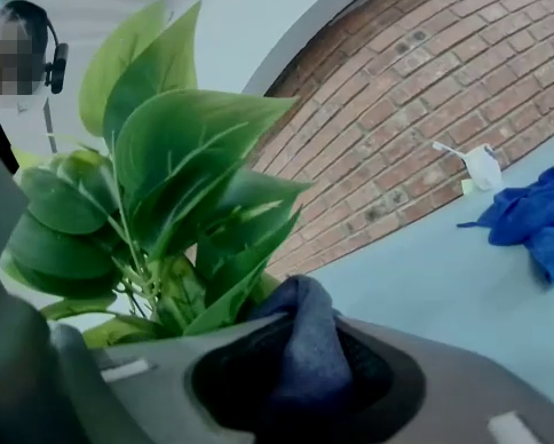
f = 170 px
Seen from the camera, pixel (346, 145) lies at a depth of 47.9 centimeters.
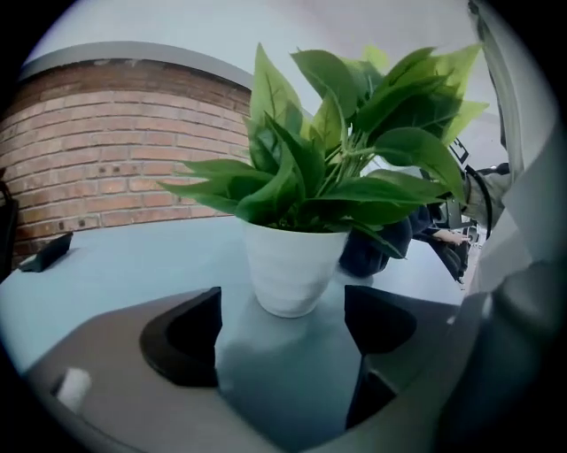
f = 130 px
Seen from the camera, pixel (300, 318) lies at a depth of 13.2 centimeters.
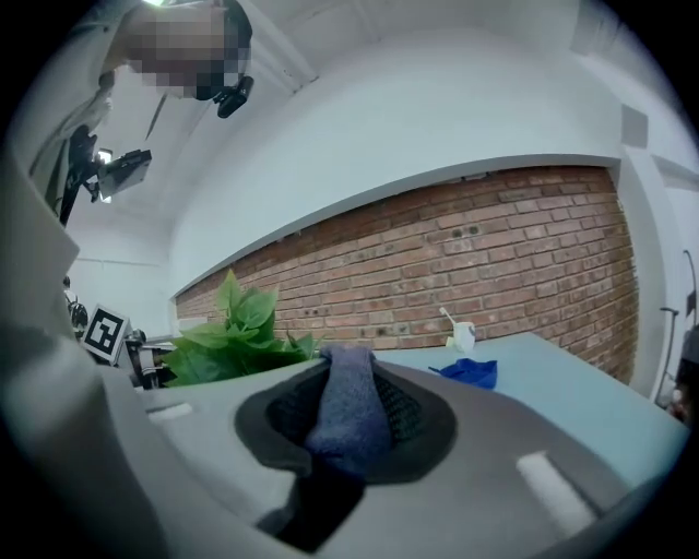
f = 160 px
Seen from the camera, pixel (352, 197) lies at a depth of 64.6 centimeters.
